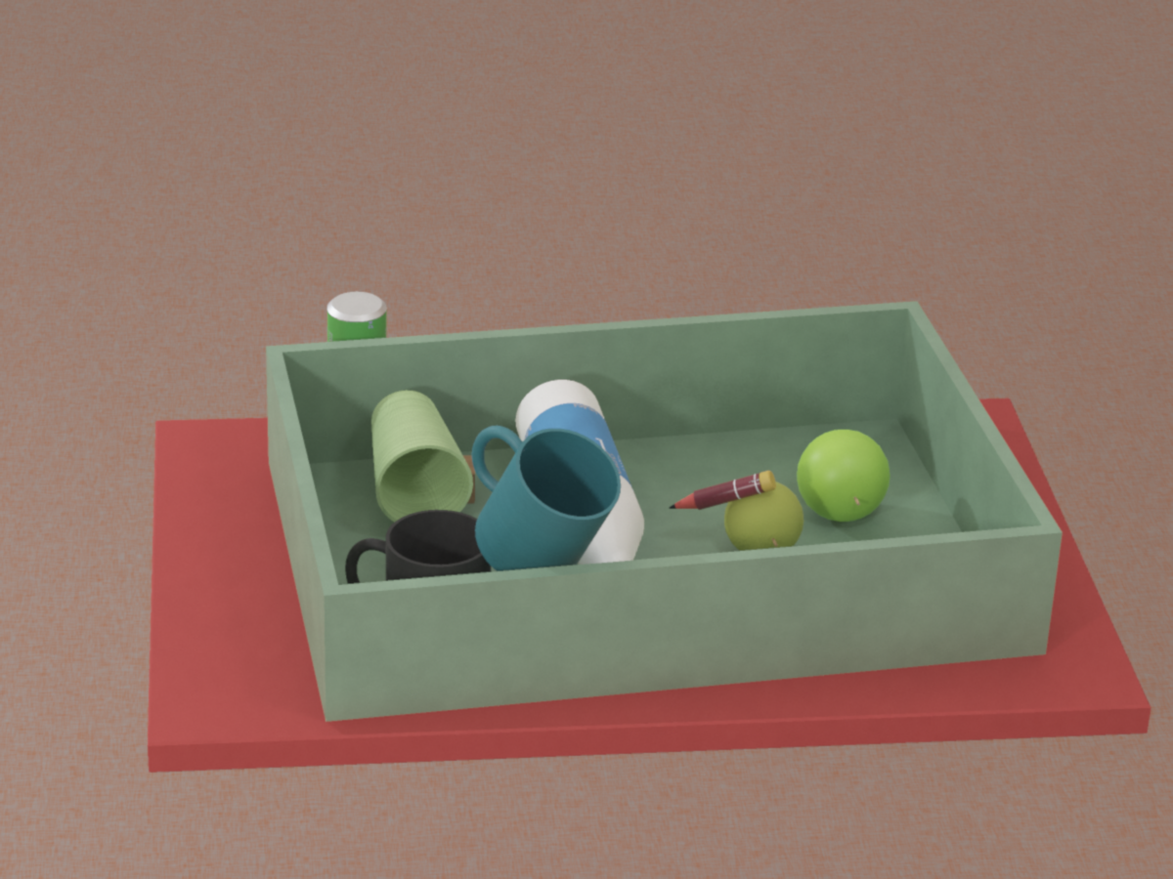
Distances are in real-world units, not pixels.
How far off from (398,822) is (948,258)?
1622 millimetres

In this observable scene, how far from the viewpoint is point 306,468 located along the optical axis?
2.48 meters

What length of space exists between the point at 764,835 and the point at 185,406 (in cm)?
118.8

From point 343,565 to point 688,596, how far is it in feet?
1.12

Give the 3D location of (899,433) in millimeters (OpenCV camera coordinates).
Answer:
(291, -6, 2797)

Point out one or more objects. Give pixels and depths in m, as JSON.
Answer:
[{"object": "cup", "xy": [416, 458], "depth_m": 2.671}, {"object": "marker", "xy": [728, 491], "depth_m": 2.565}]

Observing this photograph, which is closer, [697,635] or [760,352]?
[697,635]

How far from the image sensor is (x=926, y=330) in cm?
272.5

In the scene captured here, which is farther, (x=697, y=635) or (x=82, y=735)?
(x=82, y=735)

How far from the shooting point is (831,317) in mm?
2749

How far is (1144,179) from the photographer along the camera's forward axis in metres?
4.89

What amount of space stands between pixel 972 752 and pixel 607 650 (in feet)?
4.03

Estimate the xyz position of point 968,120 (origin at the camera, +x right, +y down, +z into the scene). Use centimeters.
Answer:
(64.2, -53.7, 506.6)

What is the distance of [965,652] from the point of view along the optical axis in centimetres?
248.2

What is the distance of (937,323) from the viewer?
444.4cm

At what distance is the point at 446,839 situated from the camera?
336.4 centimetres

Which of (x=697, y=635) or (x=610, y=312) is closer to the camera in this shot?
(x=697, y=635)

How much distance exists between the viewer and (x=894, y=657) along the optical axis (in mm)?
2469
